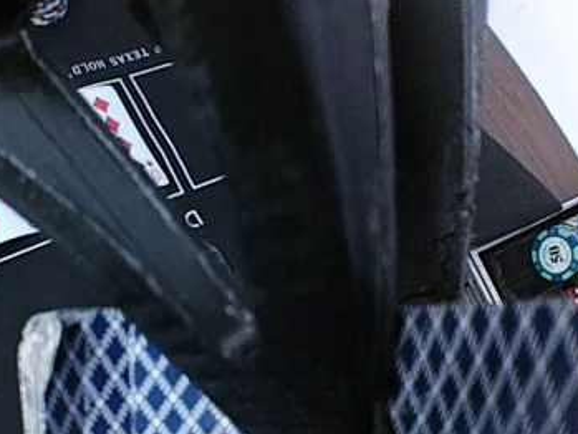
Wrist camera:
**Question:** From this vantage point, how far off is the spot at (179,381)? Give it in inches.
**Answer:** 2.4 inches

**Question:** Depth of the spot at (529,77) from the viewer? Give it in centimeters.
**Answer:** 55.7 centimeters

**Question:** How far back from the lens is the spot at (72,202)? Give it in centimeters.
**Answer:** 5.3 centimeters

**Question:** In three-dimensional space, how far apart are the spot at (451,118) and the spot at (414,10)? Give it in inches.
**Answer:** 0.6 inches

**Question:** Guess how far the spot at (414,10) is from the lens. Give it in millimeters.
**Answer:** 68 millimeters

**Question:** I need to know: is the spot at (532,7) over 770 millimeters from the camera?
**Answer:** no

